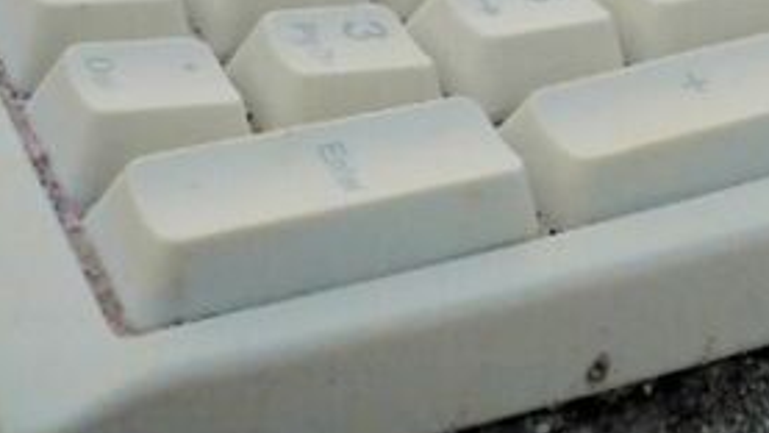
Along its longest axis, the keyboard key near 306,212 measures 3.5 cm.
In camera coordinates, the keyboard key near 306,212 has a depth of 31.8 cm.
